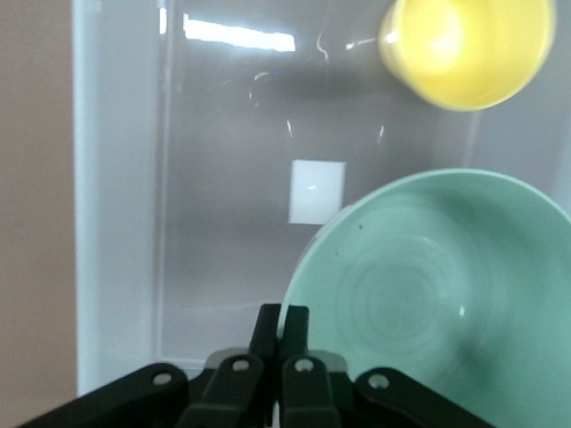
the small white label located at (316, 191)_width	3.7 cm
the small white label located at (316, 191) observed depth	31.7 cm
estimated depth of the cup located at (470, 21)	28.0 cm
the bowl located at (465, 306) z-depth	20.7 cm
